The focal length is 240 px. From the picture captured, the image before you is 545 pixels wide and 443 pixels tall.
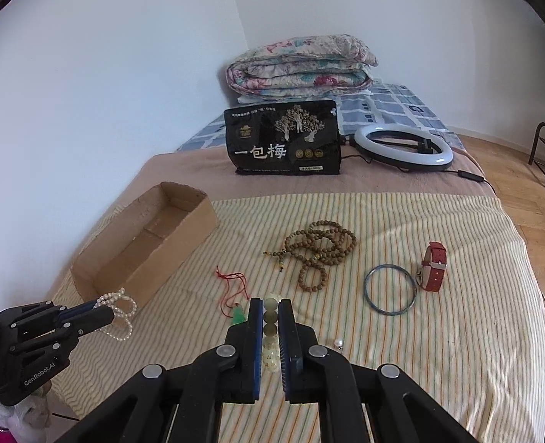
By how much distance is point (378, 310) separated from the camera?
0.773ft

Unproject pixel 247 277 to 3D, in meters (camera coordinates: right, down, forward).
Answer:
(-0.033, 0.074, 0.309)

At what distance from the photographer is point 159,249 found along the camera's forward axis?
11.78 inches

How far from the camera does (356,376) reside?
60 millimetres

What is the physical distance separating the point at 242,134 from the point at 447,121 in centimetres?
162.0

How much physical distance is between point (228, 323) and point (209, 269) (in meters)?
0.094

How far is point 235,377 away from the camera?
61 millimetres

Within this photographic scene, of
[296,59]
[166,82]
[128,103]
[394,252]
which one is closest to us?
[394,252]

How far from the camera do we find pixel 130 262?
1.212 feet

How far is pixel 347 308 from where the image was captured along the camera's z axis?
0.819 ft

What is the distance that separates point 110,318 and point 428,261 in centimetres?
35.4

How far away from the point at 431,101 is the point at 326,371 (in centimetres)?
180.4

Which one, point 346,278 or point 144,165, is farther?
point 144,165

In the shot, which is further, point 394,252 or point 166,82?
point 166,82

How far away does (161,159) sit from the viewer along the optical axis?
69.9 cm

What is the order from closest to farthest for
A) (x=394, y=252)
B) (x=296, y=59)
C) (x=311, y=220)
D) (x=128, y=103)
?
(x=394, y=252)
(x=311, y=220)
(x=128, y=103)
(x=296, y=59)

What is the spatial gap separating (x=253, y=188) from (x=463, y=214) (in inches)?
15.80

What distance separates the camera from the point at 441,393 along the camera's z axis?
0.474ft

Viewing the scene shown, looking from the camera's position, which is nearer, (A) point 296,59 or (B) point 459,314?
(B) point 459,314

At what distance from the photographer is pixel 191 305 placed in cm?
29.1

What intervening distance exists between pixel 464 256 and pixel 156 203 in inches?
22.07

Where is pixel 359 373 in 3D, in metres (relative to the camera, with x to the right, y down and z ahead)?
(0.029, 0.049, 0.062)

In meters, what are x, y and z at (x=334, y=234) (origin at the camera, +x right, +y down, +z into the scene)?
(0.089, 0.019, 0.333)
